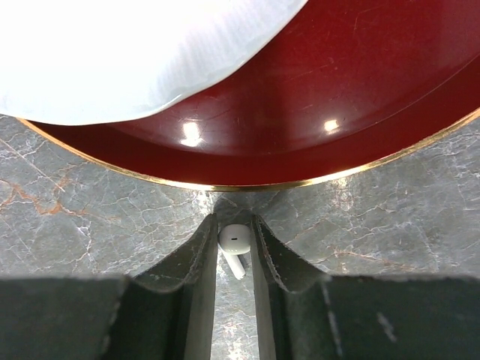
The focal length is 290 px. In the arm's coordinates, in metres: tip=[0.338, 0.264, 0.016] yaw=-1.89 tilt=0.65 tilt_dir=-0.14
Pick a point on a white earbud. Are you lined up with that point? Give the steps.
White earbud: pixel (236, 241)
Spot straight below the gripper: (236, 218)
Error right in the picture ≈ 0.001 m
Error up in the picture ≈ -0.010 m
Picture right, in the arm's axes = (cos(yaw), sin(yaw)) = (cos(-1.89), sin(-1.89)) = (-0.314, -0.949)
Picture up, in the arm's axes = (-sin(yaw), cos(yaw)) = (0.949, -0.314)
Move = error right × picture right + error up × picture up = 0.001 × (-0.314, -0.949) + (-0.010) × (0.949, -0.314) = (-0.010, 0.002) m
Goal = tip + move = (0.338, 0.264) + (-0.010, 0.002) = (0.328, 0.266) m
Length of the move = √((-0.010)² + 0.002²) = 0.010 m
Lined up (within 0.02 m)? 0.010 < 0.02, so yes
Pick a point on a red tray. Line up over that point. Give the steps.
Red tray: pixel (337, 90)
Spot straight below the gripper: (236, 218)
Error right in the picture ≈ 0.047 m
Error up in the picture ≈ 0.063 m
Picture right, in the arm's axes = (cos(yaw), sin(yaw)) = (cos(-1.89), sin(-1.89)) = (-0.314, -0.949)
Picture up, in the arm's axes = (-sin(yaw), cos(yaw)) = (0.949, -0.314)
Move = error right × picture right + error up × picture up = 0.047 × (-0.314, -0.949) + 0.063 × (0.949, -0.314) = (0.045, -0.064) m
Goal = tip + move = (0.338, 0.264) + (0.045, -0.064) = (0.383, 0.200) m
Length of the move = √(0.045² + (-0.064)²) = 0.078 m
Already lined up (within 0.02 m)? 0.078 ≥ 0.02, so no
